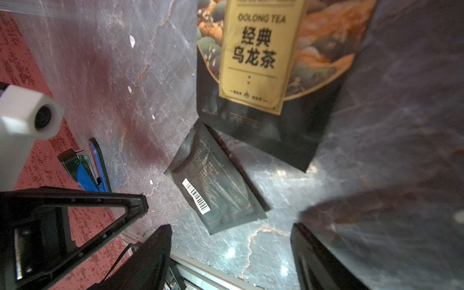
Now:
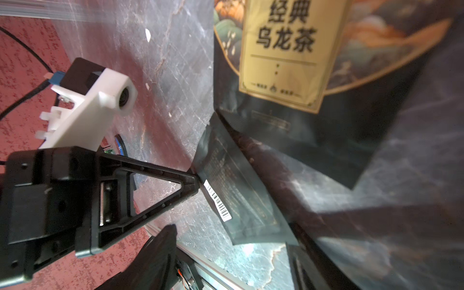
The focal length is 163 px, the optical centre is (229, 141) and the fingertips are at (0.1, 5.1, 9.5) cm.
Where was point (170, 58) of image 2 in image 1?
[155, 64]
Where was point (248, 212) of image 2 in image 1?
[226, 201]
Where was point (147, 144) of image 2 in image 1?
[127, 147]
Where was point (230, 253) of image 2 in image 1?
[212, 246]
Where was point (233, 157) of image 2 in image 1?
[216, 155]
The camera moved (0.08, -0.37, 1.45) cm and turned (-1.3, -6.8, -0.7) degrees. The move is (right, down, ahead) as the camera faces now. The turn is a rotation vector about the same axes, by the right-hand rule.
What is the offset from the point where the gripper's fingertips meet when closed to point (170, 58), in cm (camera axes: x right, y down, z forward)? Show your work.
In image 1: (155, 64)
Lens distortion: small
Corrected for the turn = (155, 64) rotated by (1.3, 6.8, 0.7) degrees = (178, 62)
Disparity in x = 178 - 170 = 8 px, too small to triangulate
Depth: about 12.4 cm
Right of the camera: about -4.5 cm
Down from the camera: about -5.9 cm
From the fingertips = (right, down, depth) - fingertips = (-4.5, -5.9, 12.4) - (0.1, 5.1, 9.5) = (-4.6, -11.0, 2.9) cm
Would closing now pinch that exact spot? no
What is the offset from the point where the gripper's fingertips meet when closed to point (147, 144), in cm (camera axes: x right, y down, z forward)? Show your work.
In image 1: (127, 147)
Lens distortion: small
Corrected for the turn = (127, 147) rotated by (1.3, 6.8, 0.7) degrees = (152, 142)
Disparity in x = 152 - 147 = 5 px, too small to triangulate
Depth: about 23.7 cm
Right of the camera = (x - centre x) * depth / focal length = (147 - 229) * 23.7 / 163 = -11.9 cm
Down from the camera = (y - centre y) * depth / focal length = (144 - 141) * 23.7 / 163 = 0.4 cm
From the fingertips = (right, down, depth) - fingertips = (-11.9, 0.4, 23.7) - (0.1, 5.1, 9.5) = (-12.0, -4.7, 14.2) cm
Would closing now pinch that exact spot? no
